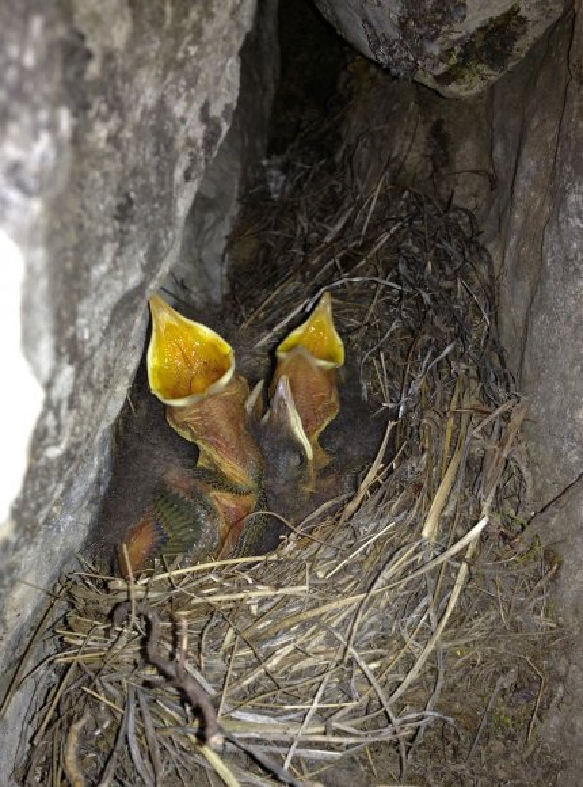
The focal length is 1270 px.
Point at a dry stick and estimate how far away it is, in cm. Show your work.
Position in the image: (193, 695)
Endpoints: (122, 604), (292, 786)
Apparent span = √((292 - 122)² + (786 - 604)²) = 249 px
Physical span ≈ 7.0 cm
Depth = focal length × physical span / apparent span = 1270 × 7.0 / 249 = 35.7 cm
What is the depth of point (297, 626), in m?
0.416
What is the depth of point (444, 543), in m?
0.425
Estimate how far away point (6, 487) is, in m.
0.320
